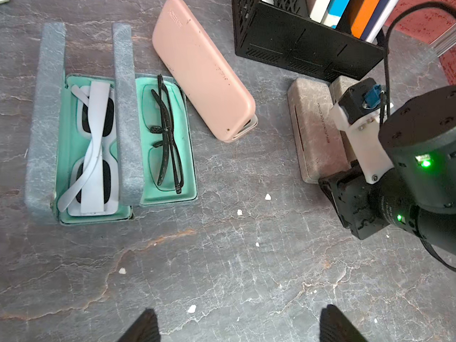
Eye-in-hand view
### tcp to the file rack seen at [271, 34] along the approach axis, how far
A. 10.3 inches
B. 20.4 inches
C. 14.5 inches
C. 14.5 inches

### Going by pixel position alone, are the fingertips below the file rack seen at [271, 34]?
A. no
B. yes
B. yes

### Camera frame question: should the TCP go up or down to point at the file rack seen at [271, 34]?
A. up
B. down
A. up

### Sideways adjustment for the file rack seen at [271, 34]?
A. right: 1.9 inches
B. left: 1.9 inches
A. right: 1.9 inches

